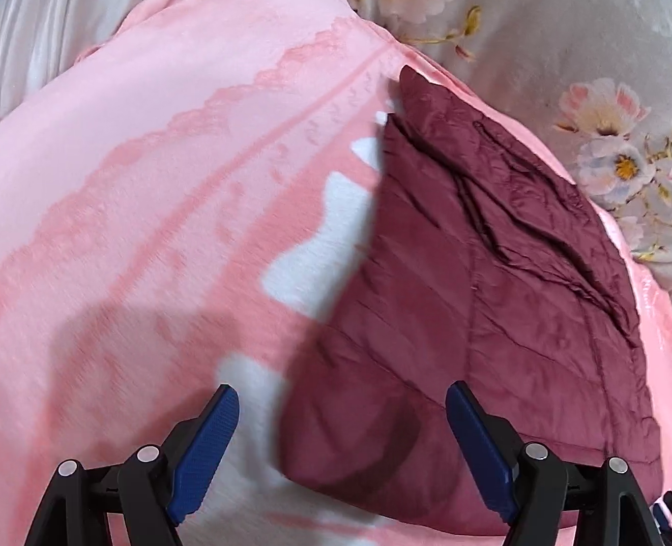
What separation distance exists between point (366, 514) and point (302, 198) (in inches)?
7.42

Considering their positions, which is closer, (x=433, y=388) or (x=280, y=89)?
(x=433, y=388)

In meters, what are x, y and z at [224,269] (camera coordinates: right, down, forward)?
(-0.058, -0.003, 0.158)

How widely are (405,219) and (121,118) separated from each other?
0.232 metres

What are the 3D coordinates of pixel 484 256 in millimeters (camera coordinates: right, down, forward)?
(117, -15, 232)

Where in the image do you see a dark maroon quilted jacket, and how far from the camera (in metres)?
[485,291], 0.207 metres

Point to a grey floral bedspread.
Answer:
[622,93]

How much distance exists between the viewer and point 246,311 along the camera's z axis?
0.495 feet

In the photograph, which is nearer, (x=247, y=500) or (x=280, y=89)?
(x=247, y=500)

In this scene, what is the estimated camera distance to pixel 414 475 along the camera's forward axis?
0.367ft

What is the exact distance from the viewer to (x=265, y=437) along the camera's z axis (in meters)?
0.121

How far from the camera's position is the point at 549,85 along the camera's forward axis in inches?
16.50

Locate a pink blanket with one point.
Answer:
(139, 210)

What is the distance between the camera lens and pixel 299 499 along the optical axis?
0.363ft

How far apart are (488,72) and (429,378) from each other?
0.607m

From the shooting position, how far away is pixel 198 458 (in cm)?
7.1

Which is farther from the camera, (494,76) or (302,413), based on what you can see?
(494,76)

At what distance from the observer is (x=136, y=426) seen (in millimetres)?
101

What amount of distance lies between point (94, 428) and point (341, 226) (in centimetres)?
17.9

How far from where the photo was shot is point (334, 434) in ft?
0.375
